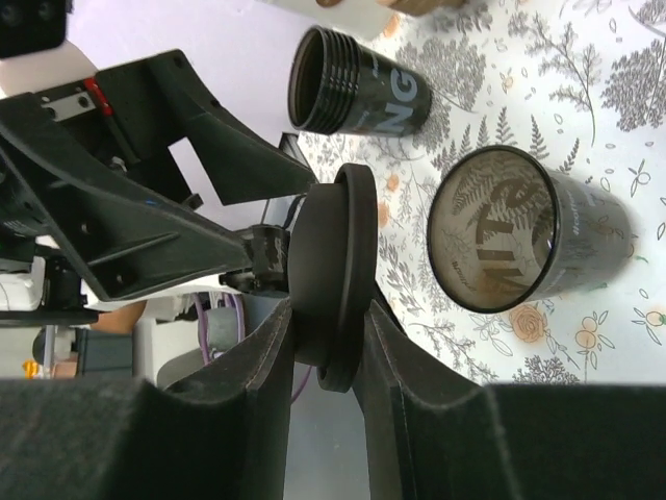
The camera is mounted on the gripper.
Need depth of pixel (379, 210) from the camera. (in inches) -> 18.6 in
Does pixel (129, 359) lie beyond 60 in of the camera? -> yes
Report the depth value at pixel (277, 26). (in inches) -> 24.4 in
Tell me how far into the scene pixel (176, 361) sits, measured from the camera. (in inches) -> 97.1 in
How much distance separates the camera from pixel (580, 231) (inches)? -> 7.6 in
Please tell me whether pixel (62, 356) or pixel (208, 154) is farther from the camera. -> pixel (62, 356)
